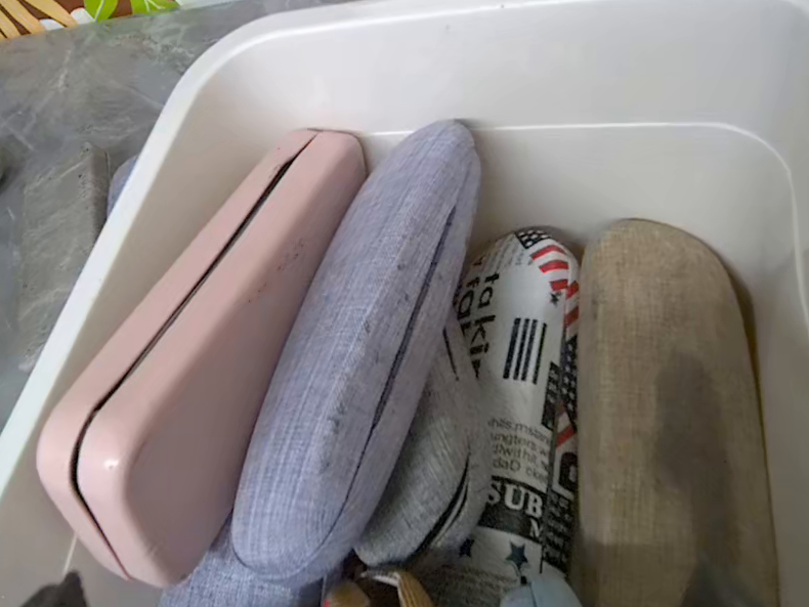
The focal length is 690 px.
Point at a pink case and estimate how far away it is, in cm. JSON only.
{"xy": [145, 434], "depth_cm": 18.4}
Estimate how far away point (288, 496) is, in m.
0.187
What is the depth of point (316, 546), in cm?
18.2
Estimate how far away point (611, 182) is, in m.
0.269
